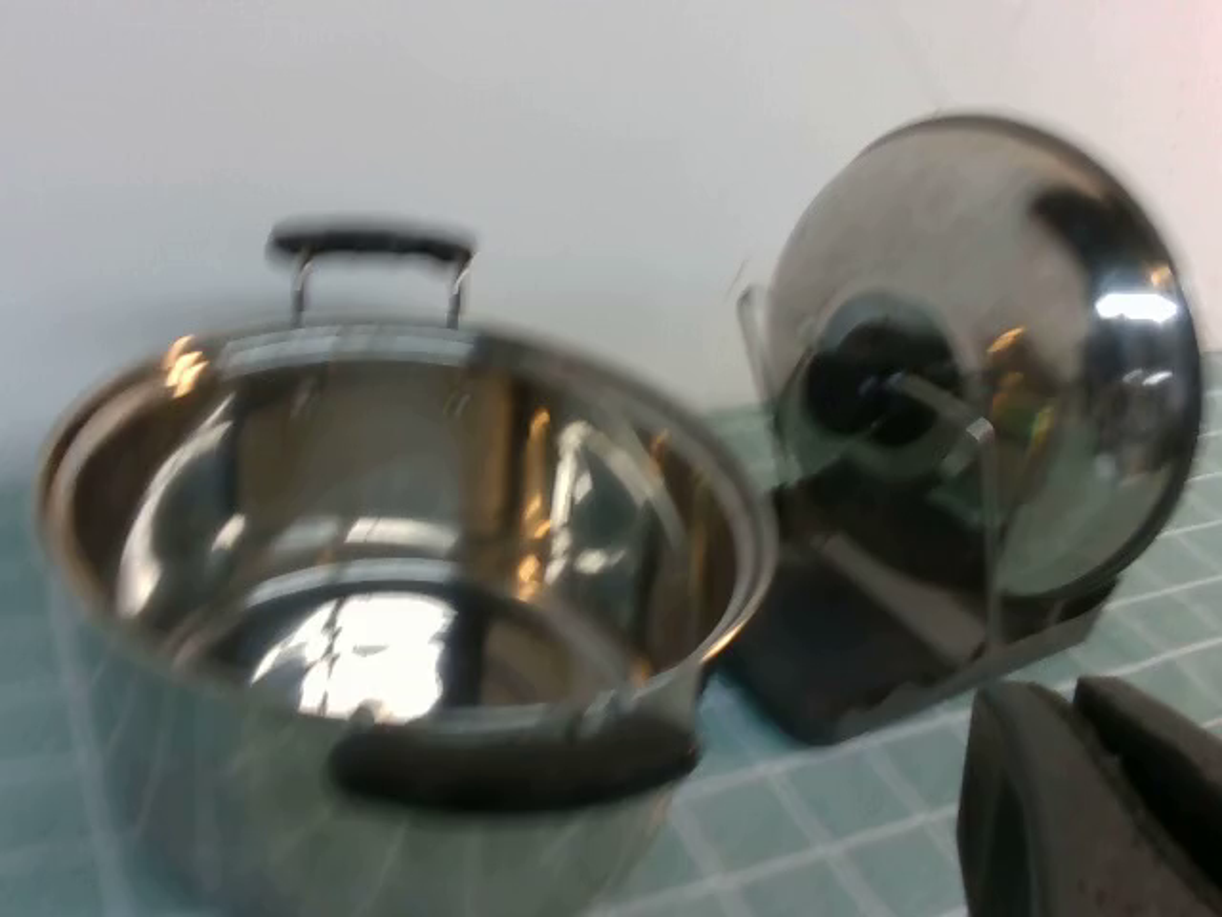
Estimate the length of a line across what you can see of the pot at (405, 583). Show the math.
Real size: about 24.3 cm
Opposite edges: (173, 866), (570, 355)
Apparent size = sqrt((570 - 173)^2 + (866 - 355)^2) = 647 px
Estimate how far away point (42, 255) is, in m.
0.523
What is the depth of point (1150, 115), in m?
0.683
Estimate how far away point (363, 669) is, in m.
0.476
